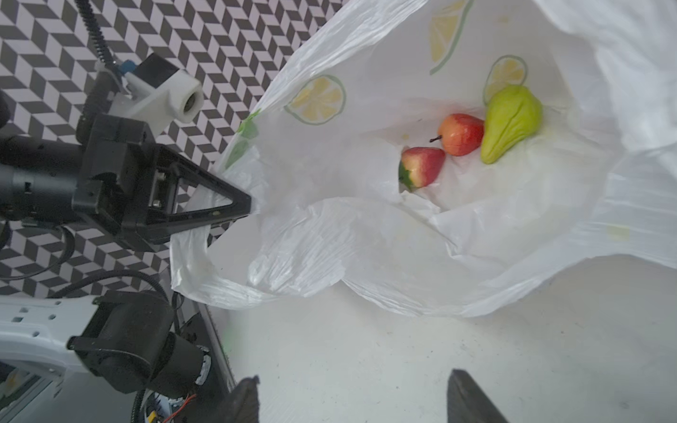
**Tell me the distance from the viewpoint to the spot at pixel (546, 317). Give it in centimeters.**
Approx. 27.1 cm.

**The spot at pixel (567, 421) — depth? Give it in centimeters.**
Approx. 22.9 cm.

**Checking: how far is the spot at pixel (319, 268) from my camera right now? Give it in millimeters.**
Approx. 256 mm.

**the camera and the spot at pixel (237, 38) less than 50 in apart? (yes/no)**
Yes.

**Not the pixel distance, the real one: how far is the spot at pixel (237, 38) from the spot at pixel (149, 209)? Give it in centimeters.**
Approx. 49.0 cm.

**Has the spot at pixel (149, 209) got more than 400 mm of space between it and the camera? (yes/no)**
No.

